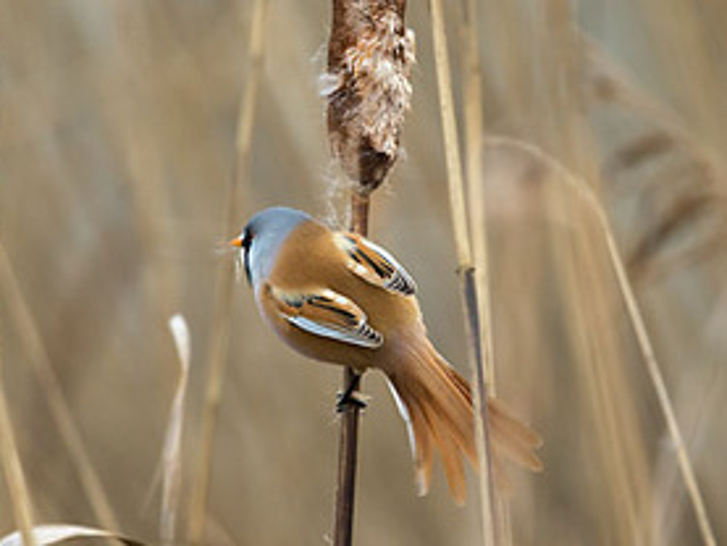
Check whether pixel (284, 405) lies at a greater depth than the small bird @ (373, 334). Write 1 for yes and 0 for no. 1
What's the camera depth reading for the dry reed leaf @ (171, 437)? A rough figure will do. approx. 737 mm
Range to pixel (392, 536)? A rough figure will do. approx. 834 mm
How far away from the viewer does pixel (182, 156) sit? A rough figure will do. approx. 828 mm
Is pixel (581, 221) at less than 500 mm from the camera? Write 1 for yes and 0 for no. 0
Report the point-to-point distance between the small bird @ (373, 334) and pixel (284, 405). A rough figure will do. approx. 121 mm
